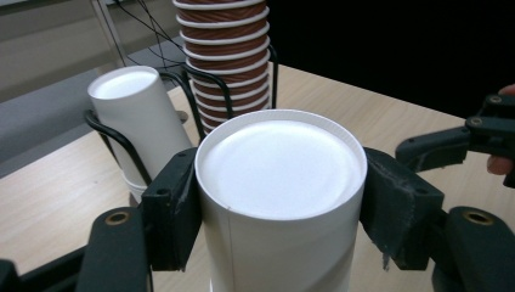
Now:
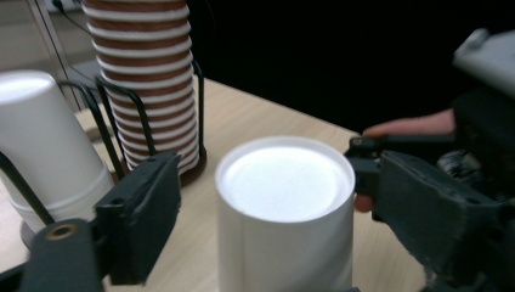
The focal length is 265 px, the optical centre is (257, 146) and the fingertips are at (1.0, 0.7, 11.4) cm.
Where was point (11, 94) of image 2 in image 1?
[129, 88]
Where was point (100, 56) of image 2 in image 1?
[186, 45]
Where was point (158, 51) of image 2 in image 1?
[240, 37]
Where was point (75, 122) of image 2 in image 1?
[171, 109]
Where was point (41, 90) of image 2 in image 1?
[150, 83]
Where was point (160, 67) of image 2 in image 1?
[242, 53]
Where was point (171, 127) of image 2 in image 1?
[247, 110]
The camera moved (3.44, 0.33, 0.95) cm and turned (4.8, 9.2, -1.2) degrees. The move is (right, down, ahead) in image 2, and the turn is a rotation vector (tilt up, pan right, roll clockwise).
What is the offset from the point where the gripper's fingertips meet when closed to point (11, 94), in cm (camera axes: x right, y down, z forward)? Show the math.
Same point in image 1: (129, 88)
Lens distortion: small
Corrected for the turn = (129, 88) rotated by (-4.8, -9.2, 1.2) degrees = (75, 103)
Disparity in x = 75 − 11 = 64 px
Pixels from centre = 75 − 257 = -182 px
Depth = (focal length × move right − pixels from centre × move ahead) / disparity = (265 × 3.44 − (-182) × 0.95) / 64 = (911.6 − (-172.9)) / 64 = 1084.5 / 64 = 16.9 cm
Right of the camera ≈ -15.9 cm
Down from the camera ≈ -3.4 cm
Offset = (right, down, depth) − fingertips = (-15.9, -3.4, 16.9) − (1.0, 0.7, 11.4) = (-16.9, -4.1, 5.5) cm
If I closed now, would that point be between the fingertips? no
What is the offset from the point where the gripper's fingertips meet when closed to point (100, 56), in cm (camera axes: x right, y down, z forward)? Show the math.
Same point in image 1: (186, 45)
Lens distortion: small
Corrected for the turn = (186, 45) rotated by (-4.8, -9.2, 1.2) degrees = (143, 63)
Disparity in x = 143 − 100 = 43 px
Pixels from centre = 143 − 257 = -114 px
Depth = (focal length × move right − pixels from centre × move ahead) / disparity = (265 × 3.44 − (-114) × 0.95) / 43 = (911.6 − (-108.3)) / 43 = 1019.9 / 43 = 23.7 cm
Right of the camera ≈ -14.2 cm
Down from the camera ≈ -8.1 cm
Offset = (right, down, depth) − fingertips = (-14.2, -8.1, 23.7) − (1.0, 0.7, 11.4) = (-15.2, -8.8, 12.3) cm
If I closed now, would that point be between the fingertips? no
